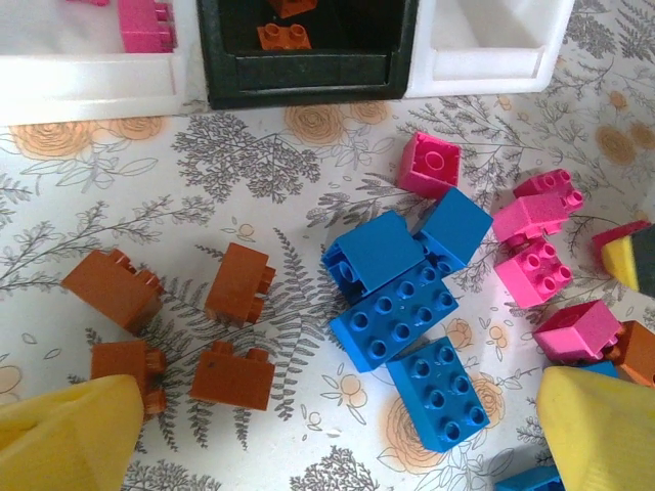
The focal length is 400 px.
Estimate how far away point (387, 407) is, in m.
0.21
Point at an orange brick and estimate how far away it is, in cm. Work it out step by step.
Location: (273, 36)
Edge pixels: (259, 36), (307, 36)
Apparent span = 307 - 259 = 48 px
True span ~ 3.0 cm
Depth = focal length * true span / apparent span = 400 * 3.0 / 48 = 25.0 cm
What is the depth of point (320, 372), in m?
0.20
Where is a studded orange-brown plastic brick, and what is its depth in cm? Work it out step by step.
Location: (244, 276)
Edge pixels: (229, 319), (254, 250)
Apparent span = sqrt((254 - 229)**2 + (319 - 250)**2) = 73 px
True span ~ 3.3 cm
Depth = focal length * true span / apparent span = 400 * 3.3 / 73 = 18.1 cm
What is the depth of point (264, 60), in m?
0.21
